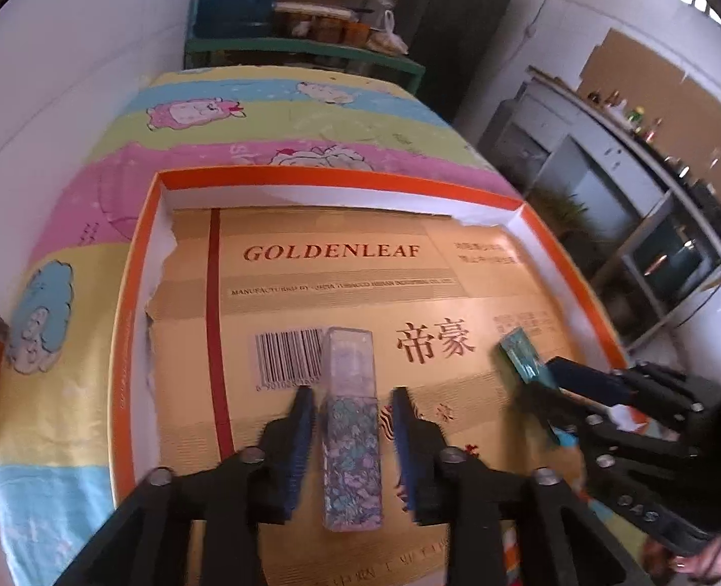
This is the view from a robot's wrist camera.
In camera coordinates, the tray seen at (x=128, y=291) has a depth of 103 millimetres.
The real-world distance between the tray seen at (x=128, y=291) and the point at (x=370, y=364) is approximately 105 millimetres.
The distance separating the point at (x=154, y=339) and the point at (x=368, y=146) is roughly 271 millimetres.
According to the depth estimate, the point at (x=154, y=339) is 114 millimetres from the camera.
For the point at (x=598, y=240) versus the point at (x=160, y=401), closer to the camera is the point at (x=160, y=401).
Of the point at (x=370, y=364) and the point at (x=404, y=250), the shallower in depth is the point at (x=370, y=364).
